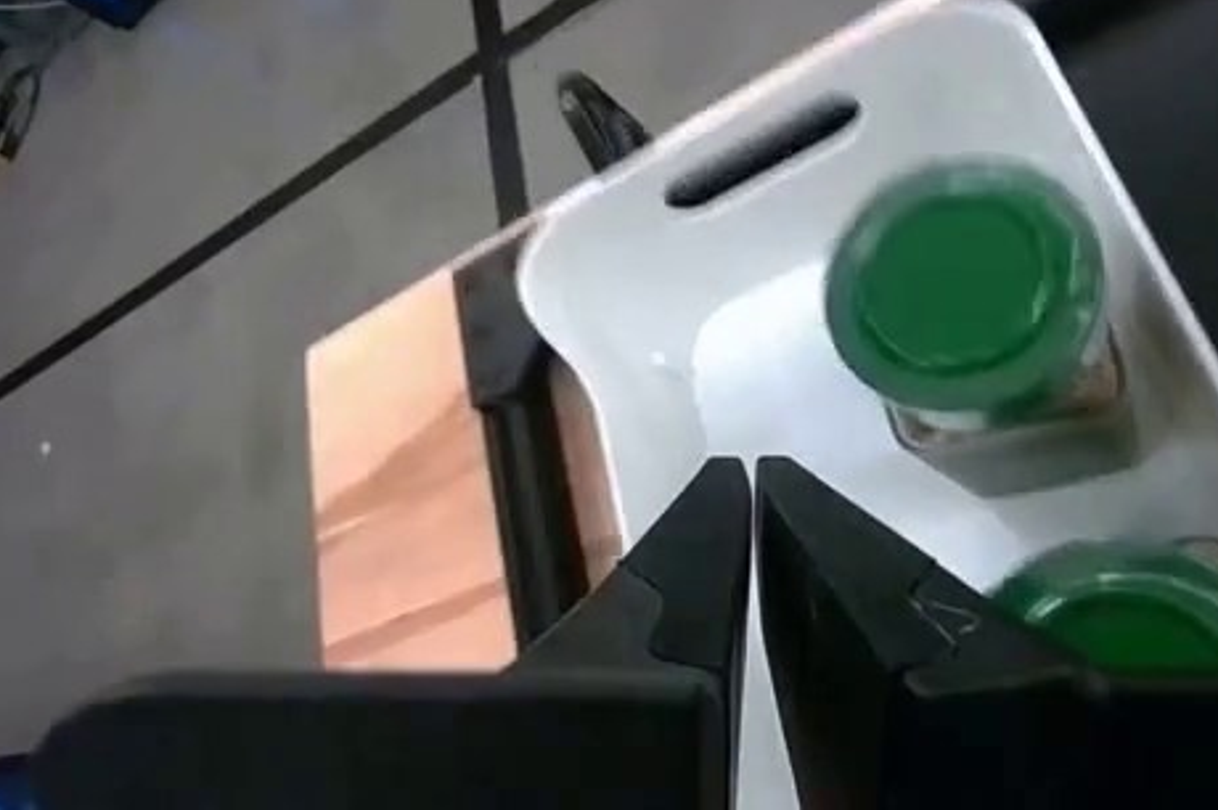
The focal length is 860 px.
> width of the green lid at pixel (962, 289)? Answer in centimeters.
approx. 4.4 cm
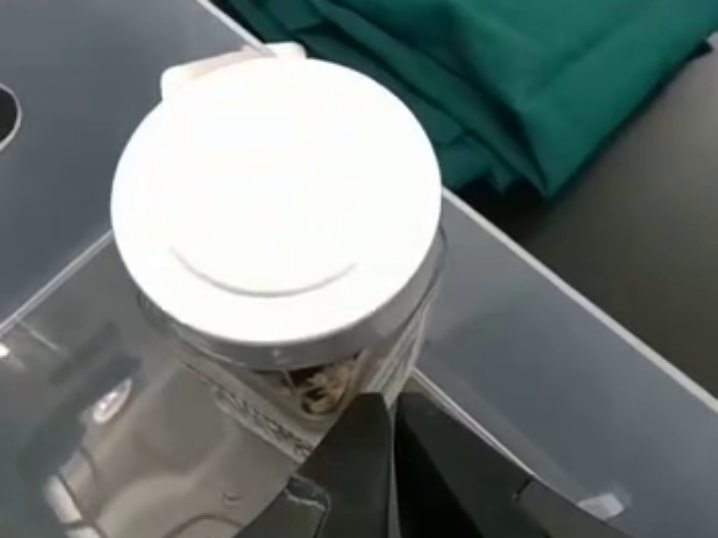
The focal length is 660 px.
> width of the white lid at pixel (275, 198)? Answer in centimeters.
approx. 4.6 cm
